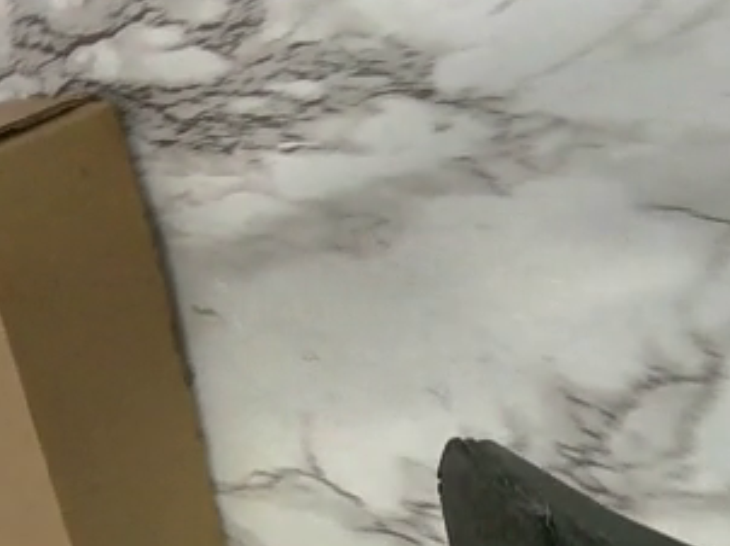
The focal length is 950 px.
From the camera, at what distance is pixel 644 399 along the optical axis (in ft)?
0.657

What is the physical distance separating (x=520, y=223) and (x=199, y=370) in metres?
0.090

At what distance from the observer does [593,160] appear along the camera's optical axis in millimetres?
186

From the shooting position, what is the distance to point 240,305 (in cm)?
22.5

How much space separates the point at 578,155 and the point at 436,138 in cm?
2.7

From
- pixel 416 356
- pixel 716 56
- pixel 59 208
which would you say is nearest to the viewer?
pixel 716 56

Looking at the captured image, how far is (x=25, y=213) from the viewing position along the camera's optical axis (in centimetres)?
18.5

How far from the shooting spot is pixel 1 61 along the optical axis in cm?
22.1

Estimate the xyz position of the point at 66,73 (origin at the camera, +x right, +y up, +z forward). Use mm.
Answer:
(-70, 47, 217)

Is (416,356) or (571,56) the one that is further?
(416,356)

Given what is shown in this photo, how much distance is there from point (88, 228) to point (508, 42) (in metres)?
0.094

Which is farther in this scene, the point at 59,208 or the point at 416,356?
the point at 416,356

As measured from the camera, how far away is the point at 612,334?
0.197m

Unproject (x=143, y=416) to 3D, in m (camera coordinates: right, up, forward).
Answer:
(-0.053, -0.034, 0.220)

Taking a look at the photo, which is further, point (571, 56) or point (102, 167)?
point (102, 167)

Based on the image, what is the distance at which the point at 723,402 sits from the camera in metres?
0.195

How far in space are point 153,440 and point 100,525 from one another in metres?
0.025

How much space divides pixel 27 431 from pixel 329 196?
82mm

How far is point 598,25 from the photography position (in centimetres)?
17.7

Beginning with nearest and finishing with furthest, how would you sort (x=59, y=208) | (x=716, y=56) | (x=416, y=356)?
1. (x=716, y=56)
2. (x=59, y=208)
3. (x=416, y=356)

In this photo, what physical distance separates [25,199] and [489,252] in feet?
0.311

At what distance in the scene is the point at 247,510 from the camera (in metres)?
0.249

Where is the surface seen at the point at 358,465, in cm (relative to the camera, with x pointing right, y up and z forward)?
(-0.2, -4.7, 23.1)
